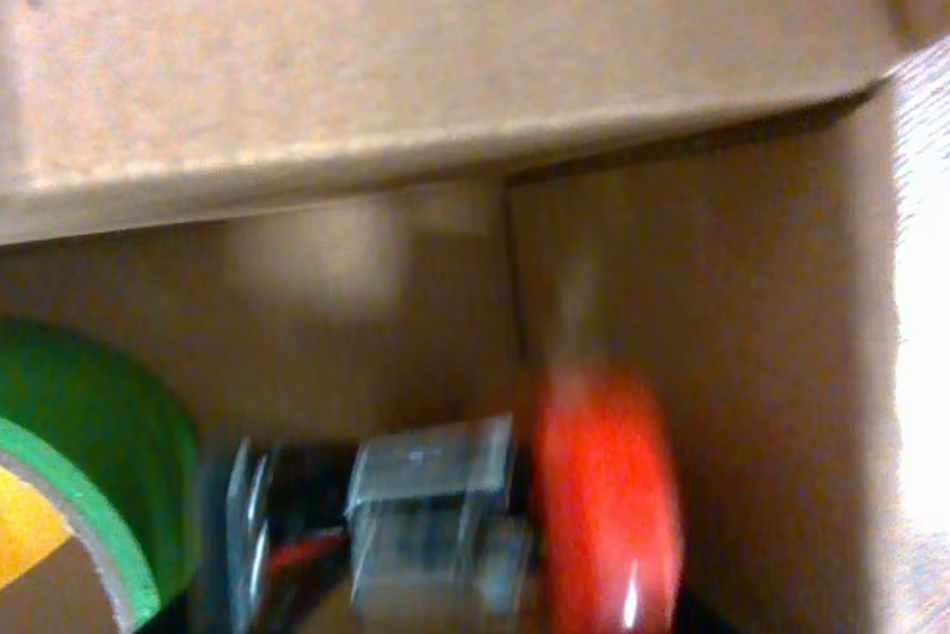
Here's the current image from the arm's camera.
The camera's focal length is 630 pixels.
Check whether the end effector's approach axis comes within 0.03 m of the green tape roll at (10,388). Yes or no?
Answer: no
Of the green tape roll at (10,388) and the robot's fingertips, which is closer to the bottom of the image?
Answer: the robot's fingertips
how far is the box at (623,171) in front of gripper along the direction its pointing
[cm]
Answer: 1.9 cm
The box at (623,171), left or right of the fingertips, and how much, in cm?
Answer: 2.6 cm to the right
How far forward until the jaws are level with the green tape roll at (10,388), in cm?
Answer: 1.2 cm
